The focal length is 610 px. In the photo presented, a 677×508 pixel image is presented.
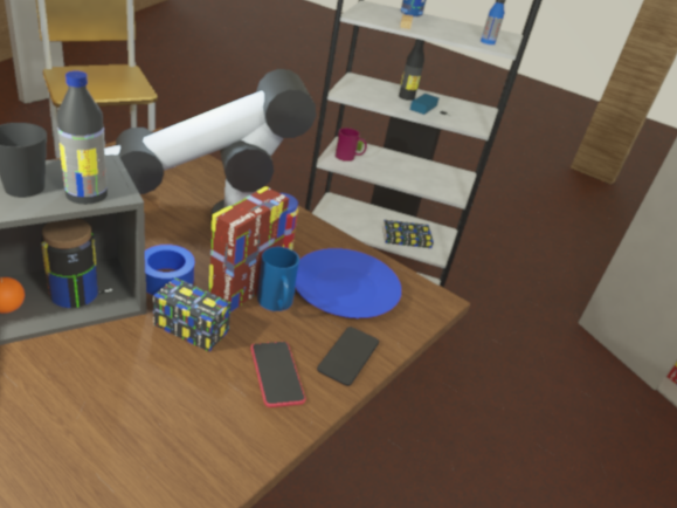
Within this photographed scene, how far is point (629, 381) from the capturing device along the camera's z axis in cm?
235.6

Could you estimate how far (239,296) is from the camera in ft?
3.87

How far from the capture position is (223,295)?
1.17 meters

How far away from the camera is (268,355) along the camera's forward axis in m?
1.09

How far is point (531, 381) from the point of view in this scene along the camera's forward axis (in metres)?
2.26

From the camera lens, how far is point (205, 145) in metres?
1.28

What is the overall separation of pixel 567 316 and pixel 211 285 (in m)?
1.88

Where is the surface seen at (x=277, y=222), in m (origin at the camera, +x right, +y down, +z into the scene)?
(-0.119, -0.060, 1.182)

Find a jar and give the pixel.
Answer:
(69,262)

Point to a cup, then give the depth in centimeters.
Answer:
(19, 160), 90.4 centimeters

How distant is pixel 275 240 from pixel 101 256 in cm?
36.2

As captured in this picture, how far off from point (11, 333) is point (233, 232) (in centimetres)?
42.3

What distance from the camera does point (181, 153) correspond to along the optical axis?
128.5 centimetres

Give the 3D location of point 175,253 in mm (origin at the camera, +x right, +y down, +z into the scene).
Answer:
(-333, -1, 1232)

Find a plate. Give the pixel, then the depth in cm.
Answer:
(347, 282), 131.4 cm

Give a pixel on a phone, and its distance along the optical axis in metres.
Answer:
(277,375), 1.058 metres

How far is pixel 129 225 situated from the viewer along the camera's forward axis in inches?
42.40
